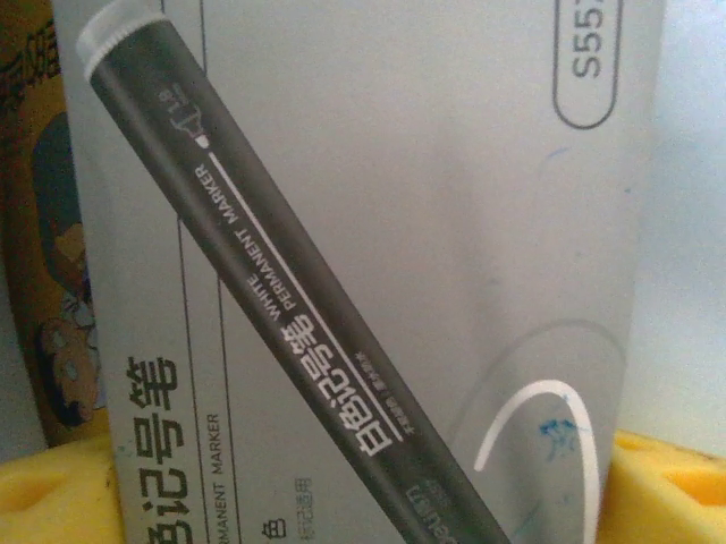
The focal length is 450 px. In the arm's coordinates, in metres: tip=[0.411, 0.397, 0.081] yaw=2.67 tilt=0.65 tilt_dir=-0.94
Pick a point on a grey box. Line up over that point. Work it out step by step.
Grey box: pixel (454, 227)
Where the gripper would land: (366, 445)
Error right in the picture ≈ 0.023 m
Error up in the picture ≈ 0.047 m
Picture right, in the arm's axes = (cos(yaw), sin(yaw)) = (cos(2.67), sin(2.67)) = (-0.891, 0.454)
Picture up, in the arm's axes = (-sin(yaw), cos(yaw)) = (-0.454, -0.891)
Move = error right * picture right + error up * picture up = 0.023 * (-0.891, 0.454) + 0.047 * (-0.454, -0.891) = (-0.042, -0.031) m
Goal = tip + move = (0.411, 0.397) + (-0.042, -0.031) = (0.369, 0.366) m
Distance to move = sqrt((-0.042)^2 + (-0.031)^2) = 0.052 m
Already lined up (within 0.02 m)? 0.052 >= 0.02, so no
